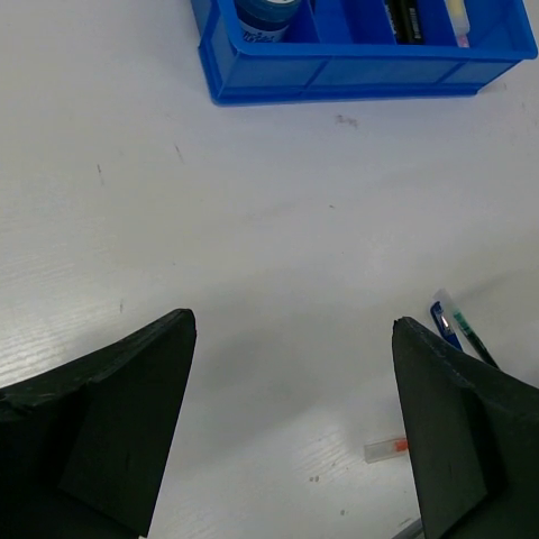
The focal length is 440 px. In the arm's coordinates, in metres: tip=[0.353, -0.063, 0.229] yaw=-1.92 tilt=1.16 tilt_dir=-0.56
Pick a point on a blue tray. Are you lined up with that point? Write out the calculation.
Blue tray: pixel (339, 53)
Going straight down, the gripper lands at: (182, 352)
Gap right in the picture: about 0.088 m
Gap up in the picture: about 0.231 m
Picture right, in the arm's axes = (cos(yaw), sin(yaw)) = (cos(-1.92), sin(-1.92)) = (-0.342, -0.940)
Picture up, in the arm's axes = (-sin(yaw), cos(yaw)) = (0.940, -0.342)
Move = gap right * picture right + gap up * picture up = 0.088 * (-0.342, -0.940) + 0.231 * (0.940, -0.342) = (0.187, -0.162) m
Target = tip + move = (0.353, -0.063) + (0.187, -0.162) = (0.540, -0.225) m
Length of the move = sqrt(0.187^2 + (-0.162)^2) = 0.247 m
Lined up (within 0.02 m)? 0.247 >= 0.02, so no
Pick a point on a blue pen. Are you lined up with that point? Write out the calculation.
Blue pen: pixel (435, 311)
Going straight down, the gripper lands at: (182, 352)
Gap right in the picture: about 0.248 m
Gap up in the picture: about 0.049 m
Picture right, in the arm's axes = (cos(yaw), sin(yaw)) = (cos(-1.92), sin(-1.92)) = (-0.342, -0.940)
Picture up, in the arm's axes = (-sin(yaw), cos(yaw)) = (0.940, -0.342)
Move = gap right * picture right + gap up * picture up = 0.248 * (-0.342, -0.940) + 0.049 * (0.940, -0.342) = (-0.039, -0.250) m
Target = tip + move = (0.353, -0.063) + (-0.039, -0.250) = (0.314, -0.313) m
Length of the move = sqrt((-0.039)^2 + (-0.250)^2) = 0.253 m
Lined up (within 0.02 m)? 0.253 >= 0.02, so no
